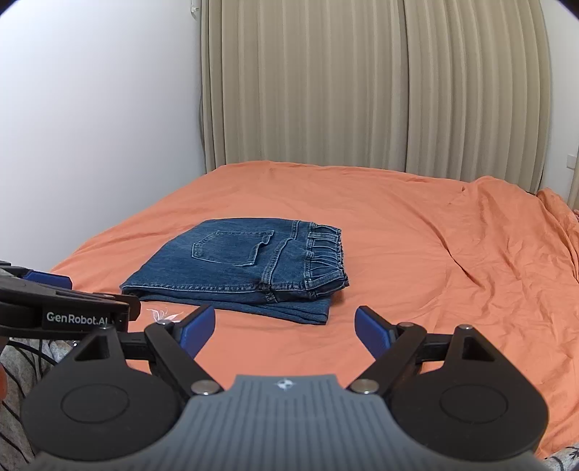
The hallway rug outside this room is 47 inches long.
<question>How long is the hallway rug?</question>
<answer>47 inches</answer>
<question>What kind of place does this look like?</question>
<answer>It looks like an indoor room with a bed covered by an orange sheet.</answer>
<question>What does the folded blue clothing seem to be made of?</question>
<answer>Denim fabric</answer>
<question>Camera-wise, the jeans seen at column 239, row 268 or point column 318, row 398, which is closer?</question>
<answer>Point column 318, row 398 is nearer.</answer>
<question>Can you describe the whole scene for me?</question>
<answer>A pair of folded blue jeans lies on a wrinkled orange cover in a room with pale walls. Closed beige curtains hang in the background. Dark gripper parts with blue-grey sections fill the lower part of the view.</answer>
